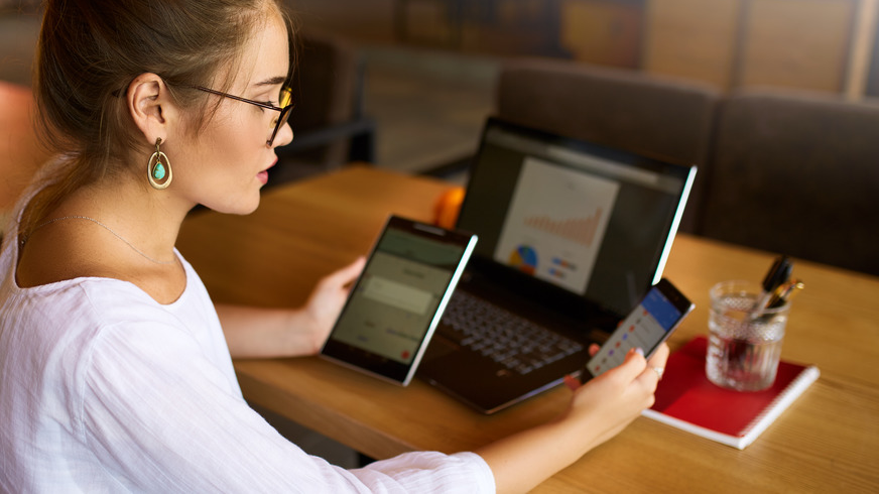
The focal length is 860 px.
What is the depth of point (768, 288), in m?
1.151
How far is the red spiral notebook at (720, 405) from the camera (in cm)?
108.1
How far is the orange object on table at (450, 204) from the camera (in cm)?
164.1
